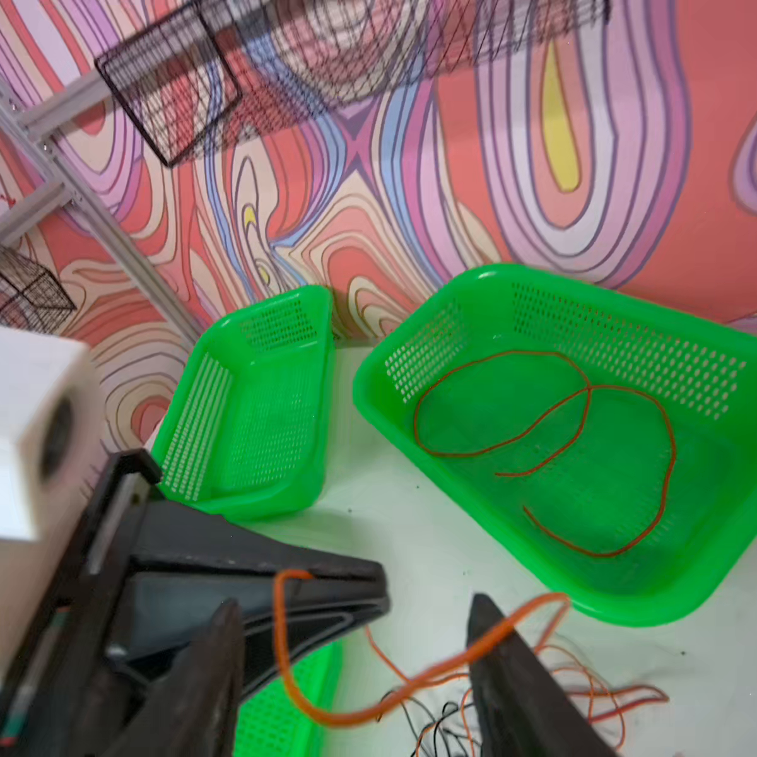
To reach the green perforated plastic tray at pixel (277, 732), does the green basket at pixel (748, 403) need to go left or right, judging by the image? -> Left.
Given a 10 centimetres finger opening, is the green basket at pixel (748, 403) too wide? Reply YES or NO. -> YES.
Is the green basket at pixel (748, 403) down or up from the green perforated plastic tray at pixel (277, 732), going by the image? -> Up.
